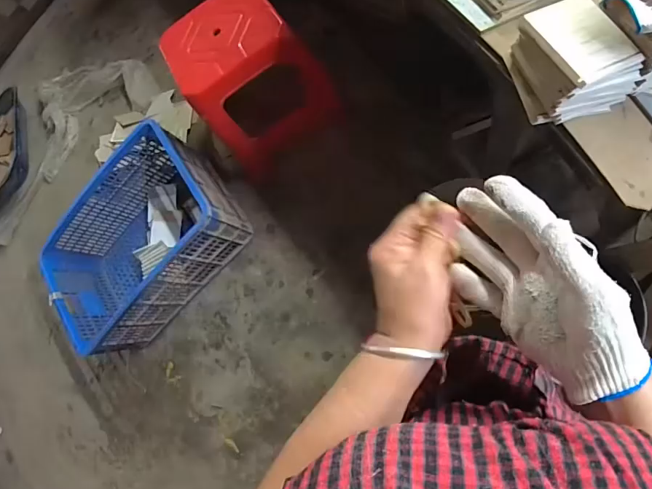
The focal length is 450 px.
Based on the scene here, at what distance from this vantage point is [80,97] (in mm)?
1787

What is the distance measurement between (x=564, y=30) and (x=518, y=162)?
2.717 ft

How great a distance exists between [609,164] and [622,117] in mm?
79

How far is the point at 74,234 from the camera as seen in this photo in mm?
1363

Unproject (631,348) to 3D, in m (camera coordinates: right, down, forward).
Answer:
(0.197, 0.061, 0.236)

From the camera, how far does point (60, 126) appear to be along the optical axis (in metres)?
1.793

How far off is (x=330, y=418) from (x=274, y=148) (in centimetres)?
110.9

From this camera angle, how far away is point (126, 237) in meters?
1.538

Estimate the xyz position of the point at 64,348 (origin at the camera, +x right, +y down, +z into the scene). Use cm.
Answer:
(-109.8, 34.8, 158.5)

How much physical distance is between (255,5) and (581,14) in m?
0.789

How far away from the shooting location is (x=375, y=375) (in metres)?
0.316

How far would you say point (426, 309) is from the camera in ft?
1.008

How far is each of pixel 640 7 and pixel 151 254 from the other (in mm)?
1410

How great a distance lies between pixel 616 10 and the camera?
38.0 cm

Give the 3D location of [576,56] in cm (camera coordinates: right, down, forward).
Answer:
(26.8, -23.5, 42.9)

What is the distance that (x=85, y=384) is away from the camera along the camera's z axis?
152.9 cm

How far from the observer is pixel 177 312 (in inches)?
57.35
